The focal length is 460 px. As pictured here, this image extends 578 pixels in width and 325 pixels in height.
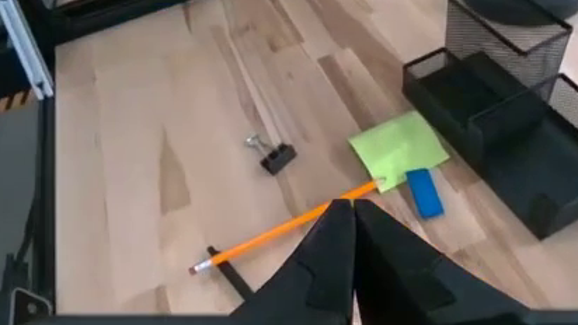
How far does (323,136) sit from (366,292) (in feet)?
1.26

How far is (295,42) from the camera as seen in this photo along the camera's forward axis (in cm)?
56.5

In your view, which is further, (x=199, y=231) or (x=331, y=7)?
(x=331, y=7)

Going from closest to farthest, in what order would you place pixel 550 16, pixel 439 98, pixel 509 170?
pixel 550 16 → pixel 509 170 → pixel 439 98

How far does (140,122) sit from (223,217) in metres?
0.18

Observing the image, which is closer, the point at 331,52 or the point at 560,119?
the point at 560,119

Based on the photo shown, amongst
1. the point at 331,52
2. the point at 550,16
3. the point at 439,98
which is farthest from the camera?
the point at 331,52

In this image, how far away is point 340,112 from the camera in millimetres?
482

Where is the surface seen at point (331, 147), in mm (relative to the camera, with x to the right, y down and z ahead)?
(43, -15, 455)

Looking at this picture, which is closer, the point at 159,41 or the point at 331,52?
the point at 331,52

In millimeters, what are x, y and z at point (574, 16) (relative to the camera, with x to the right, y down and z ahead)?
(333, -171, 502)

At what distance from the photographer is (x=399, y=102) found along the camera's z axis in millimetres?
475

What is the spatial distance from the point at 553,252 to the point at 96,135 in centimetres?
47.5

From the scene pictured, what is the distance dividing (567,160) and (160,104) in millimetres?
431

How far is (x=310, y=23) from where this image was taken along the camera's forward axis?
584mm

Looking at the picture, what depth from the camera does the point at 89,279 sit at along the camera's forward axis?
41.9 cm

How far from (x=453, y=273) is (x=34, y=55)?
0.65 metres

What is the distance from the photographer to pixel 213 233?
42.3cm

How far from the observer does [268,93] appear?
52.0 cm

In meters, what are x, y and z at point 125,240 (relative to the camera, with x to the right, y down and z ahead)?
(-0.151, 0.072, 0.436)

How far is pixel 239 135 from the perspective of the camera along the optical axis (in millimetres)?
489

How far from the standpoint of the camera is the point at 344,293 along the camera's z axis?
0.06m

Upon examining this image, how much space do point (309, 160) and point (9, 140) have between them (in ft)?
5.96
